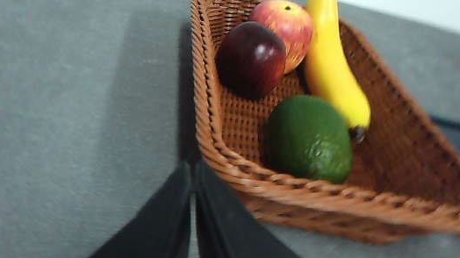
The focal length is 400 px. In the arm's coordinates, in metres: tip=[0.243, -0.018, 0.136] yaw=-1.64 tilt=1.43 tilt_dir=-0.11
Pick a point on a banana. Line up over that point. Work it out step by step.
Banana: pixel (330, 77)
Spot straight below the gripper: below the picture
Offset right in the picture: about 0.148 m
Offset up in the picture: about 0.234 m
Picture right, in the arm's axes = (cos(yaw), sin(yaw)) = (cos(-1.64), sin(-1.64)) = (-0.069, -0.998)
Picture up, in the arm's axes = (-sin(yaw), cos(yaw)) = (0.998, -0.069)
Move = offset right * picture right + offset up * picture up = 0.148 * (-0.069, -0.998) + 0.234 * (0.998, -0.069) = (0.223, -0.164) m
Goal = tip + move = (0.243, -0.018) + (0.223, -0.164) = (0.466, -0.182) m
Length of the move = sqrt(0.223^2 + (-0.164)^2) = 0.277 m
Lined up before moving (within 0.02 m)? 0.277 >= 0.02, so no
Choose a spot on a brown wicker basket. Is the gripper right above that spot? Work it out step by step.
Brown wicker basket: pixel (406, 187)
Spot straight below the gripper: below the picture
Offset right in the picture: about 0.187 m
Offset up in the picture: about 0.128 m
Picture right, in the arm's axes = (cos(yaw), sin(yaw)) = (cos(-1.64), sin(-1.64)) = (-0.069, -0.998)
Picture up, in the arm's axes = (-sin(yaw), cos(yaw)) = (0.998, -0.069)
Move = offset right * picture right + offset up * picture up = 0.187 * (-0.069, -0.998) + 0.128 * (0.998, -0.069) = (0.115, -0.195) m
Goal = tip + move = (0.243, -0.018) + (0.115, -0.195) = (0.358, -0.213) m
Length of the move = sqrt(0.115^2 + (-0.195)^2) = 0.226 m
Lined up (within 0.02 m)? 0.226 >= 0.02, so no
